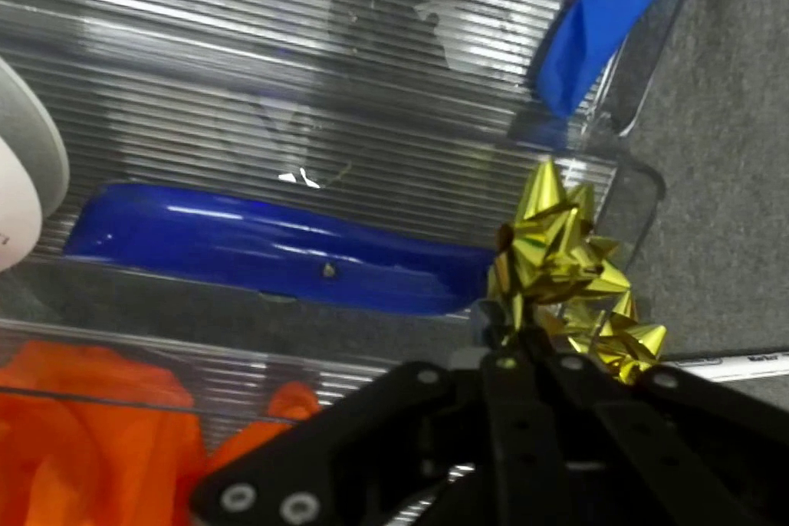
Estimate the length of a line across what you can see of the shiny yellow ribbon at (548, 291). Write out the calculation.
Real span ~ 3.0 cm
Edges: (508, 312), (609, 260)
Span in pixels = sqrt((609 - 508)**2 + (312 - 260)**2) = 114 px
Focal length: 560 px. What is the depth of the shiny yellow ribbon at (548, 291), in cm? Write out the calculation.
Distance = focal length * real span / span in pixels = 560 * 3.0 / 114 = 14.7 cm
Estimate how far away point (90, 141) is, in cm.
20.1
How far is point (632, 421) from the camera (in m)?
0.099
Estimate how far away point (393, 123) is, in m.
0.207
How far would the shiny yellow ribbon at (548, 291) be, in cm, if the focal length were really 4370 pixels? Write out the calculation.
Distance = focal length * real span / span in pixels = 4370 * 3.0 / 114 = 115.0 cm
